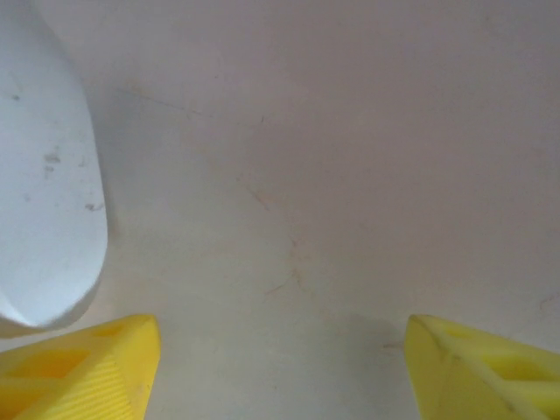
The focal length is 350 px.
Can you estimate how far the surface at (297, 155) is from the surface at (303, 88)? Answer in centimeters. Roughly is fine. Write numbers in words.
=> Two centimetres
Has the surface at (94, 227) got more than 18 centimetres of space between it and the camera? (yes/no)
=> No
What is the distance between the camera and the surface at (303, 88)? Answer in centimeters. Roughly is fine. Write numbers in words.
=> Ten centimetres
